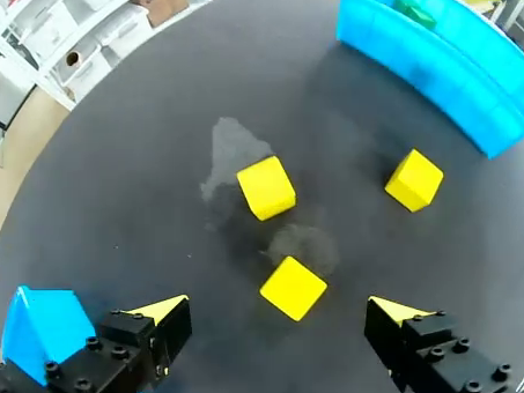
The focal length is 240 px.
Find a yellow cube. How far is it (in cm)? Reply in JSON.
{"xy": [293, 288], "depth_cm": 14.2}
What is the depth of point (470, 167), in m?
0.182
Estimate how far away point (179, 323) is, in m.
0.093
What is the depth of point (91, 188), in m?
0.201
